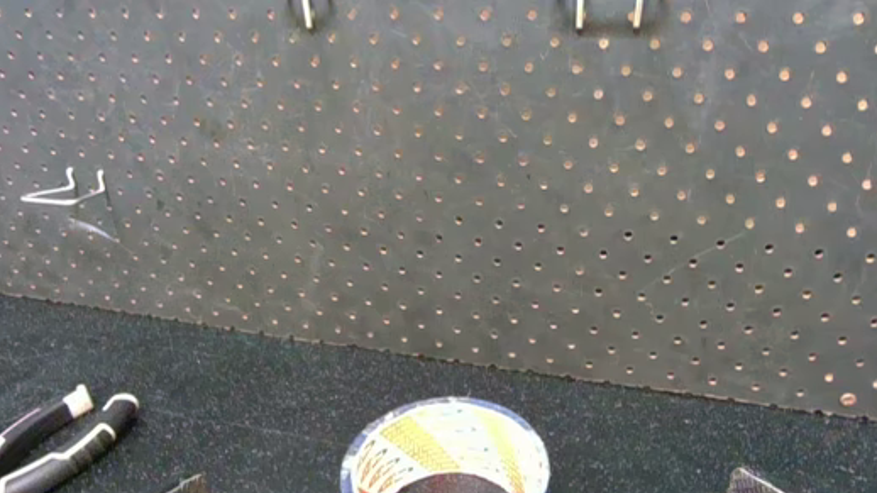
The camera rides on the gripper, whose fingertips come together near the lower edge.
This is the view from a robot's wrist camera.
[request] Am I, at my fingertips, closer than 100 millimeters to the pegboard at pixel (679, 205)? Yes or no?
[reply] no
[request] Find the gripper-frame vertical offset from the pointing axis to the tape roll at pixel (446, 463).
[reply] down by 138 millimeters
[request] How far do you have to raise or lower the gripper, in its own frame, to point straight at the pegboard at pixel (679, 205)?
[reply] down by 22 millimeters
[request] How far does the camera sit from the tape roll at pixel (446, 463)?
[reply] approx. 296 millimeters
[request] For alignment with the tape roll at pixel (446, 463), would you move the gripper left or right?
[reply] left
